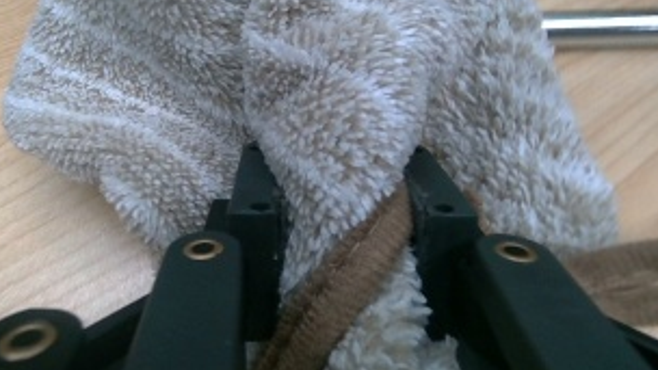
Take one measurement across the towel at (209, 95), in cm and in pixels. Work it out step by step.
Physical size ≈ 11.8 cm
Edges: (7, 95), (563, 95)
Size in the image = 563 - 7 = 556 px
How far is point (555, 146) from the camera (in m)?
0.088
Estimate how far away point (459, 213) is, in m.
0.075
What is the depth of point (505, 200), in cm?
8.9
